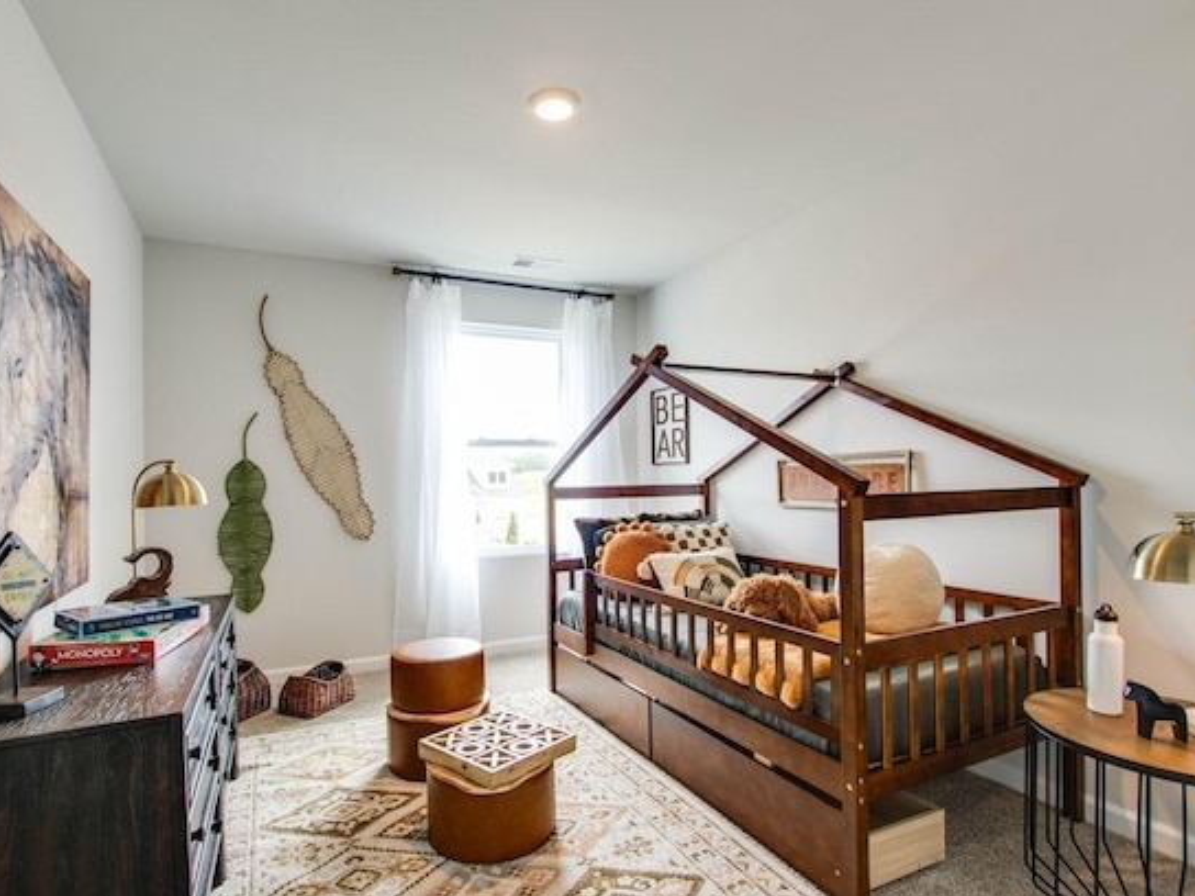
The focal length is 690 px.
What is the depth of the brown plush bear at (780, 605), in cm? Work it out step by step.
Edge pixels: (734, 586), (837, 614)
Real span ≈ 36.2 cm
Span in the image = √((837 - 734)² + (614 - 586)²) = 107 px
Distance = focal length × real span / span in the image = 690 × 36.2 / 107 = 233.4 cm
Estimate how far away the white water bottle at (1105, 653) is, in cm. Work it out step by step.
Edge pixels: (1106, 603), (1105, 716)
Real span ≈ 30.0 cm
Span in the image = √((1106 - 1105)² + (716 - 603)²) = 113 px
Distance = focal length × real span / span in the image = 690 × 30.0 / 113 = 183.2 cm
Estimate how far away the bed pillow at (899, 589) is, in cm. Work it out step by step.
Edge pixels: (899, 543), (899, 634)
Real span ≈ 30.2 cm
Span in the image = 634 - 543 = 91 px
Distance = focal length × real span / span in the image = 690 × 30.2 / 91 = 229.0 cm
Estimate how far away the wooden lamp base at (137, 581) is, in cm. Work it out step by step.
Edge pixels: (107, 595), (167, 595)
Real span ≈ 20.1 cm
Span in the image = 167 - 107 = 60 px
Distance = focal length × real span / span in the image = 690 × 20.1 / 60 = 231.2 cm
